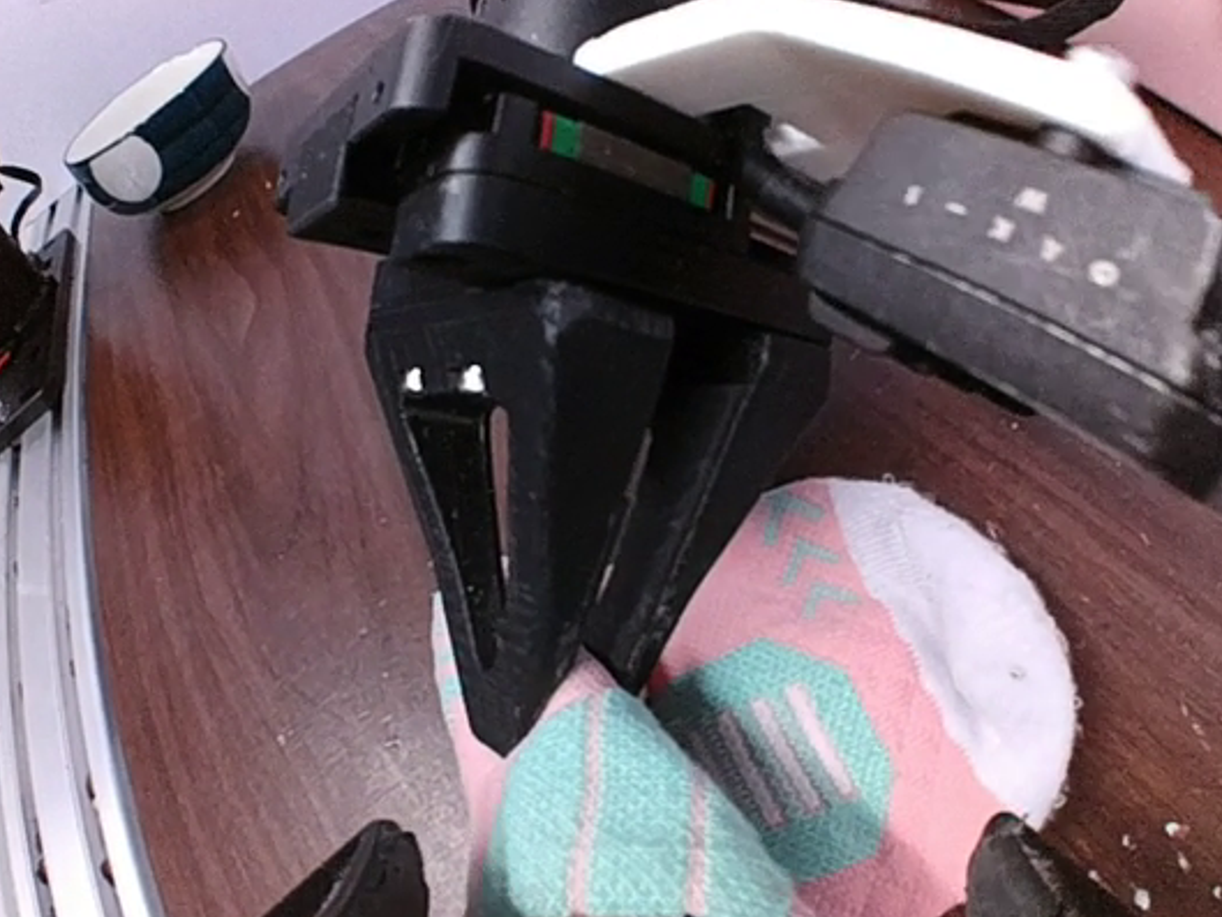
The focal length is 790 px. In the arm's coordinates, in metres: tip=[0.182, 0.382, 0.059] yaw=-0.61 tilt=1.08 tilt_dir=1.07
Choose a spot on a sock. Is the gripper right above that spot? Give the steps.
Sock: at (865, 677)
Spot straight below the gripper: (691, 867)
Gap right in the image ≈ 0.025 m
Gap up in the image ≈ 0.037 m
Image right, in the arm's axes = (cos(yaw), sin(yaw)) = (cos(-0.61), sin(-0.61)) = (0.820, -0.573)
Image up, in the arm's axes = (-sin(yaw), cos(yaw)) = (0.573, 0.820)
Move = gap right × image right + gap up × image up = 0.025 × (0.820, -0.573) + 0.037 × (0.573, 0.820) = (0.042, 0.016) m
Goal = tip + move = (0.182, 0.382) + (0.042, 0.016) = (0.224, 0.398) m
Distance to move = √(0.042² + 0.016²) = 0.045 m
Lined up (within 0.02 m)? 0.045 ≥ 0.02, so no
